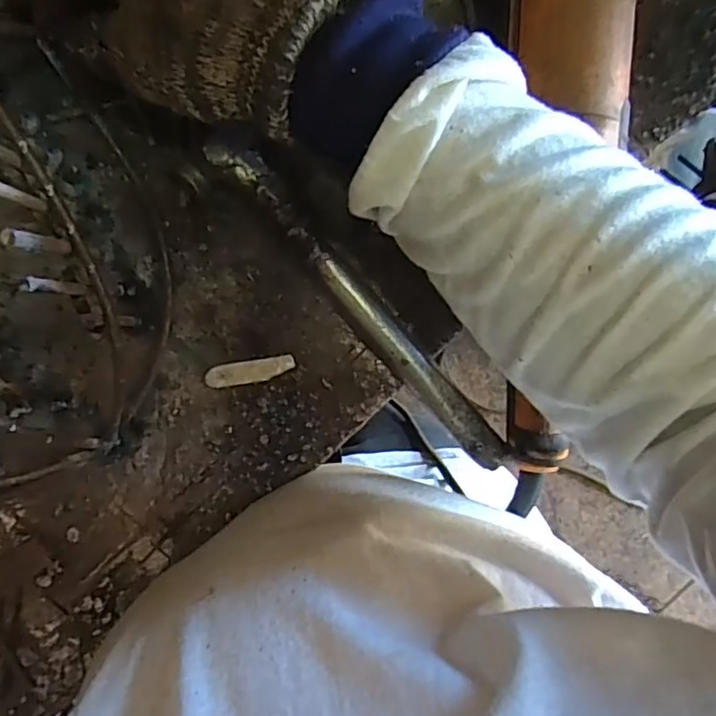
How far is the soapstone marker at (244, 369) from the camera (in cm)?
33.1
